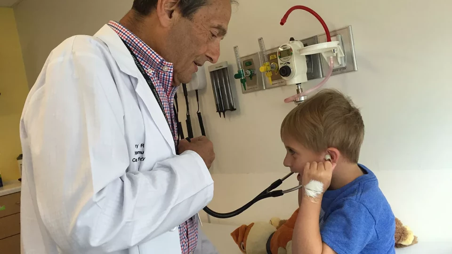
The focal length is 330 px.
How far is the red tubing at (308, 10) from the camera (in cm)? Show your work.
Opposite edges: (279, 22), (331, 41)
Actual size ≈ 24.0 cm
Size in the image = √((331 - 279)² + (41 - 22)²) = 55 px
Distance = focal length · actual size / size in the image = 330 · 24.0 / 55 = 144.0 cm
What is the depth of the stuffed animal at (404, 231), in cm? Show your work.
Opposite edges: (396, 217), (396, 247)
Actual size ≈ 12.4 cm
Size in the image = 247 - 217 = 30 px
Distance = focal length · actual size / size in the image = 330 · 12.4 / 30 = 136.4 cm
